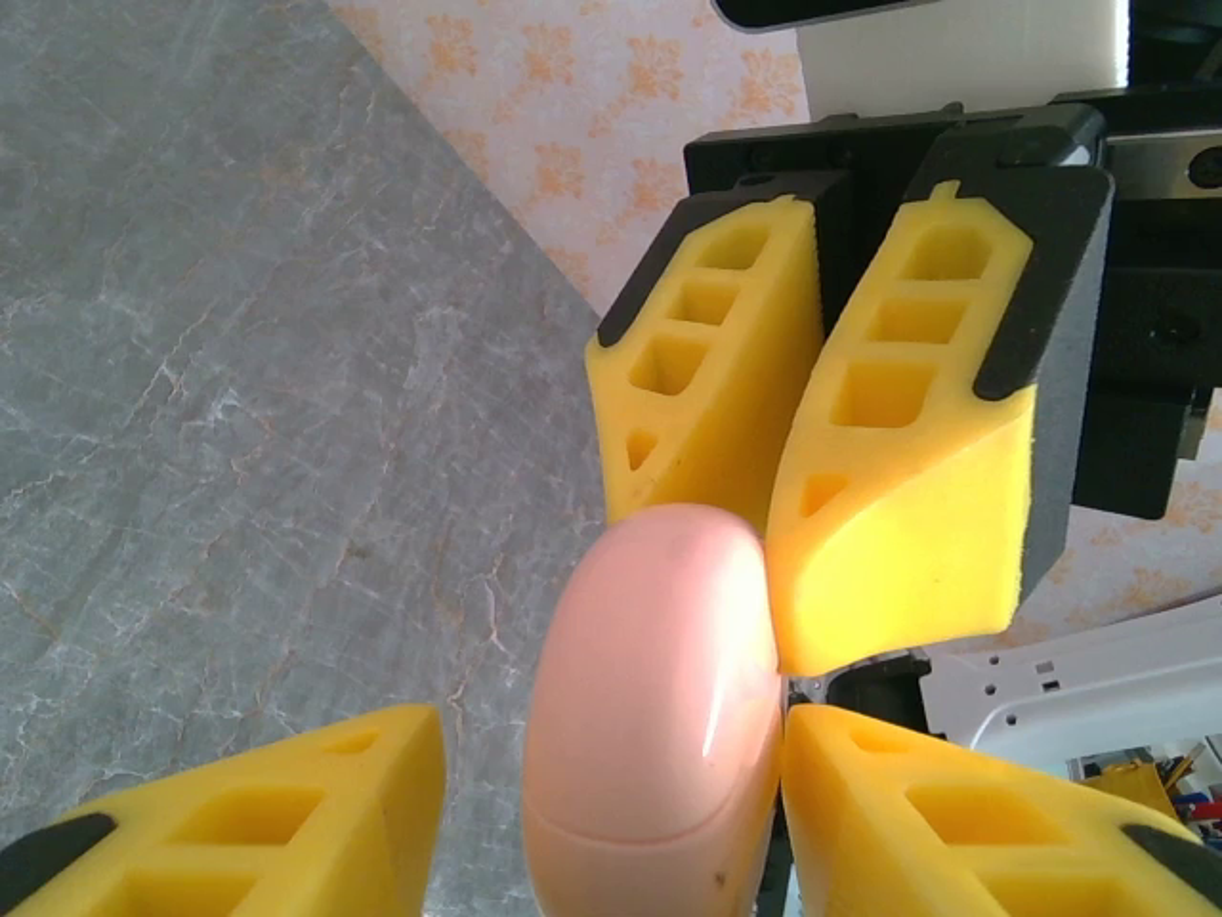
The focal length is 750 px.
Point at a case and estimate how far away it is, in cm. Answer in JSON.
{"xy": [659, 709], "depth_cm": 7.1}
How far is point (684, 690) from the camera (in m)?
0.07
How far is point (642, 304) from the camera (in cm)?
11.7
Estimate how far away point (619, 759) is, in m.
0.07
